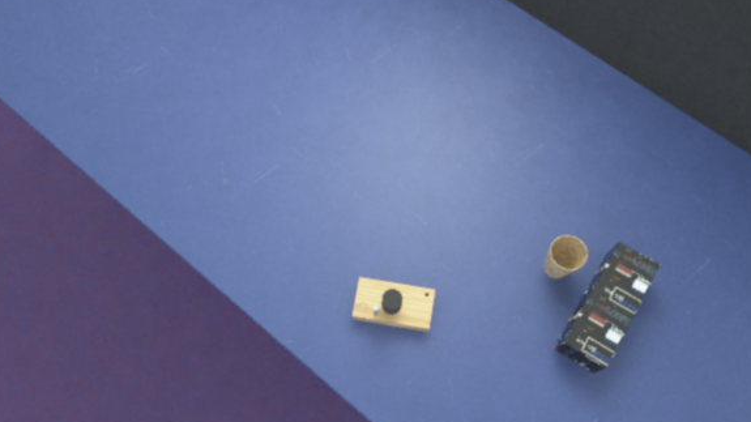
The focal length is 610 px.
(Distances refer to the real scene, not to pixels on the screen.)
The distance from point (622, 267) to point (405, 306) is 37.2 centimeters.
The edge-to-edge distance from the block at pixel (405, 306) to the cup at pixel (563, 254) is 20.0 centimeters.
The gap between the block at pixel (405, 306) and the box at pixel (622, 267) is 21.6 centimeters.
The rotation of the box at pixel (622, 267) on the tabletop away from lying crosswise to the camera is 57°.
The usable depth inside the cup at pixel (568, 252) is 7.8 centimeters.
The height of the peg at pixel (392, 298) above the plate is 4.1 centimeters.
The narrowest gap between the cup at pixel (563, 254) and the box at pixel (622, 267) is 3.6 centimeters.
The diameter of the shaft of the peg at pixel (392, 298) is 3.5 centimeters.
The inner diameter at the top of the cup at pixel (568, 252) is 6.0 centimeters.
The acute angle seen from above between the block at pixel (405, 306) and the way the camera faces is 80°.
